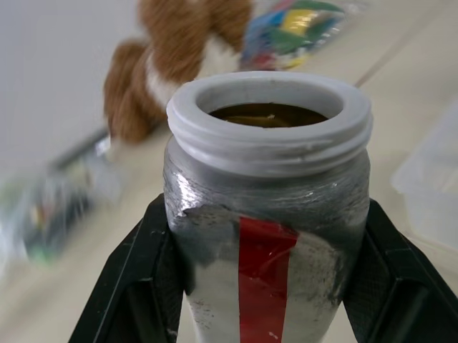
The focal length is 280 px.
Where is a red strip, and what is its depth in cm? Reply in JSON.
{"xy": [266, 285], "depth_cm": 6.3}
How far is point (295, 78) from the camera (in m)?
0.069
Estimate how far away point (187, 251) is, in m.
0.066
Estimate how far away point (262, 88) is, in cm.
7.1
